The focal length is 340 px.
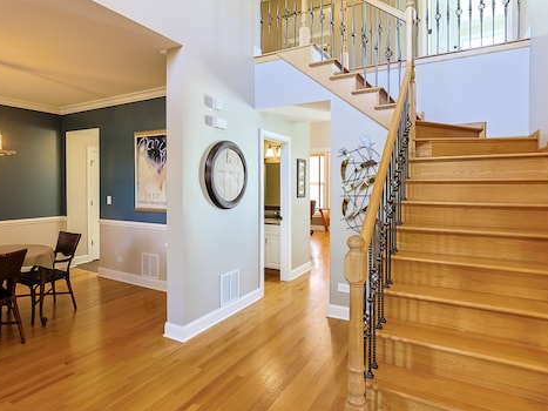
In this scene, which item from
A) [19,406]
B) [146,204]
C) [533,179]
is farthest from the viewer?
[146,204]

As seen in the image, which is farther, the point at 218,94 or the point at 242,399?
the point at 218,94

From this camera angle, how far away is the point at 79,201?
19.1ft

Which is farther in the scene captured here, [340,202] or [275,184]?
[275,184]

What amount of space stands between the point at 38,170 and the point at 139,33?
3774 millimetres

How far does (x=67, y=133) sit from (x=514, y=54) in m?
6.33

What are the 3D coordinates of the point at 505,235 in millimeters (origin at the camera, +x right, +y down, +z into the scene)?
(1543, 196, 2333)

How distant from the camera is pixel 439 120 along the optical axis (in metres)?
4.22

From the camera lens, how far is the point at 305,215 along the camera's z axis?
5.53 metres

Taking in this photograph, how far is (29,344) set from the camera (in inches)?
118

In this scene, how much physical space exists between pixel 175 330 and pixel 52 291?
1.90 meters

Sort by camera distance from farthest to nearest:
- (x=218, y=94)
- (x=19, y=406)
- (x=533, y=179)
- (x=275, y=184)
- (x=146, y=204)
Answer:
(x=275, y=184)
(x=146, y=204)
(x=218, y=94)
(x=533, y=179)
(x=19, y=406)

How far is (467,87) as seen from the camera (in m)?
4.03

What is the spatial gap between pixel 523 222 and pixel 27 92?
575 centimetres

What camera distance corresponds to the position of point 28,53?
3134 mm

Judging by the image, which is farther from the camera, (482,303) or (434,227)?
(434,227)

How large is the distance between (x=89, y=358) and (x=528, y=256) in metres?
3.33

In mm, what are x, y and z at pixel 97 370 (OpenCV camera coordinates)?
(-1343, 1251, 2607)

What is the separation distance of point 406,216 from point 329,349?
1.32 meters

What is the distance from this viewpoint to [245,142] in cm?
396

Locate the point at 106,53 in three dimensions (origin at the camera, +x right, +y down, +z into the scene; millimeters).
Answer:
(-1589, -1439, 3129)

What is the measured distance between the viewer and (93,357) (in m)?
2.80

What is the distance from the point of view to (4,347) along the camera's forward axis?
9.65 ft
